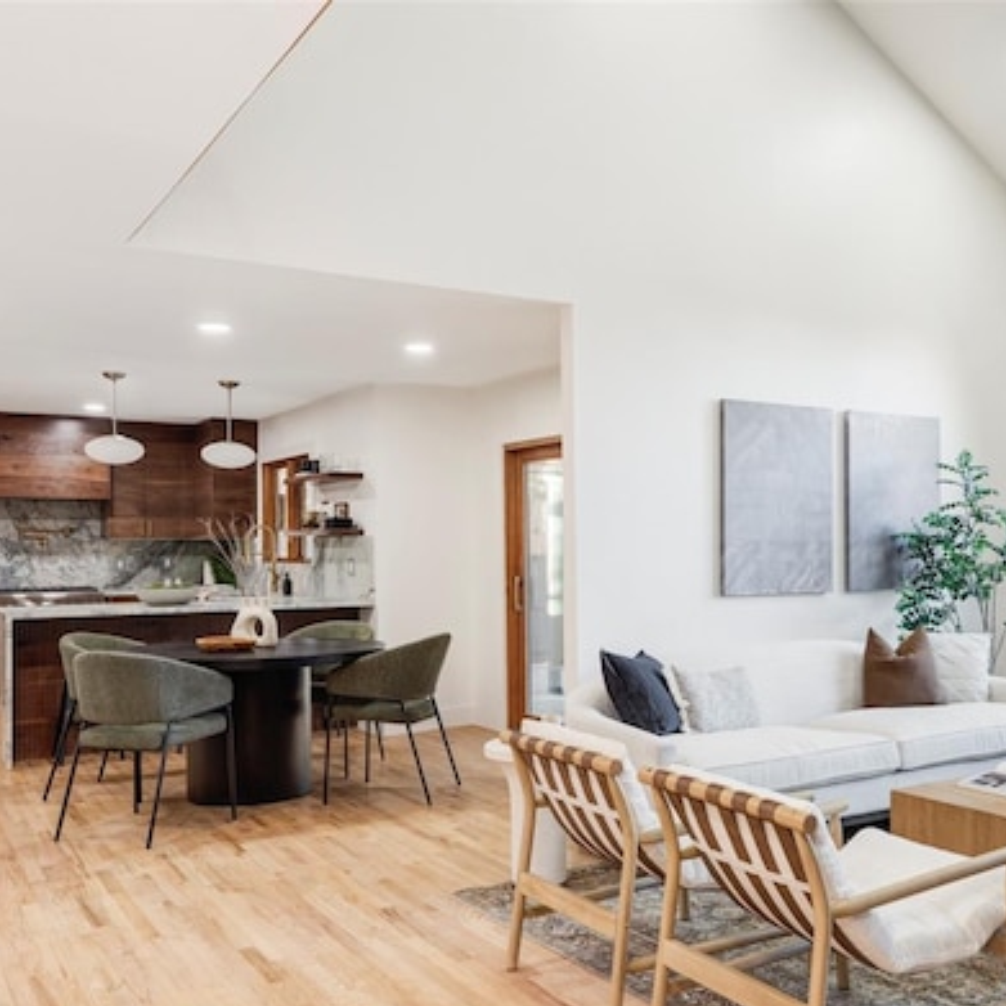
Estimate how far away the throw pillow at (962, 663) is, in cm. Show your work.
Edges: (958, 632), (958, 703)
Physical size ≈ 35.6 cm
Apparent size = 703 − 632 = 71 px
Focal length ≈ 1130 px
Distance from the camera = focal length × physical size ÷ apparent size = 1130 × 35.6 ÷ 71 = 566.6 cm
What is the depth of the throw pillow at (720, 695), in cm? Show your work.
Edges: (672, 669), (758, 725)
Physical size ≈ 45.7 cm
Apparent size = √((758 − 672)² + (725 − 669)²) = 103 px
Distance from the camera = focal length × physical size ÷ apparent size = 1130 × 45.7 ÷ 103 = 501.4 cm
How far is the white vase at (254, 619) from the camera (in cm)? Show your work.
Edges: (229, 630), (278, 630)
Physical size ≈ 26.7 cm
Apparent size = 278 − 229 = 49 px
Distance from the camera = focal length × physical size ÷ apparent size = 1130 × 26.7 ÷ 49 = 615.7 cm
